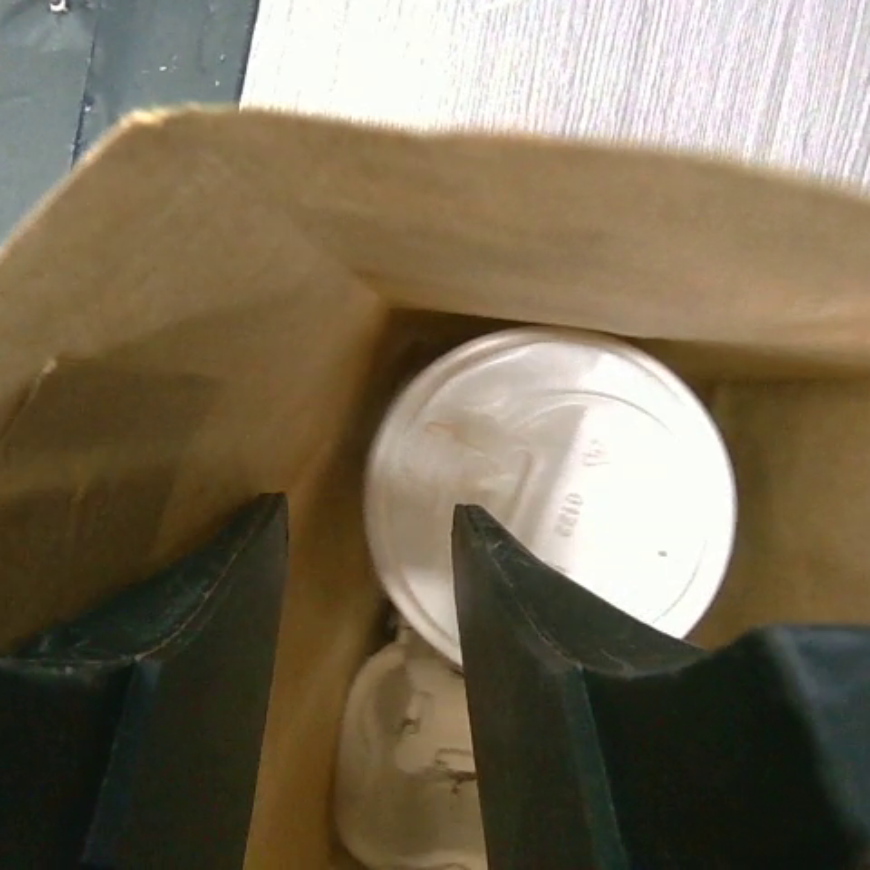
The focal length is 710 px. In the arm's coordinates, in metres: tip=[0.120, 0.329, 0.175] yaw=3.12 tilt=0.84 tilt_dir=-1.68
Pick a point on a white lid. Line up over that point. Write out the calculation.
White lid: at (560, 430)
Where the gripper would land: (360, 508)
Error right in the picture ≈ 0.045 m
Error up in the picture ≈ 0.019 m
Picture right, in the arm's axes = (cos(yaw), sin(yaw)) = (cos(3.12), sin(3.12)) = (-1.000, 0.022)
Picture up, in the arm's axes = (-sin(yaw), cos(yaw)) = (-0.022, -1.000)
Move = error right × picture right + error up × picture up = 0.045 × (-1.000, 0.022) + 0.019 × (-0.022, -1.000) = (-0.045, -0.018) m
Target = tip + move = (0.120, 0.329) + (-0.045, -0.018) = (0.075, 0.311) m
Length of the move = √((-0.045)² + (-0.018)²) = 0.048 m
Lined up before moving (within 0.02 m)? 0.048 ≥ 0.02, so no
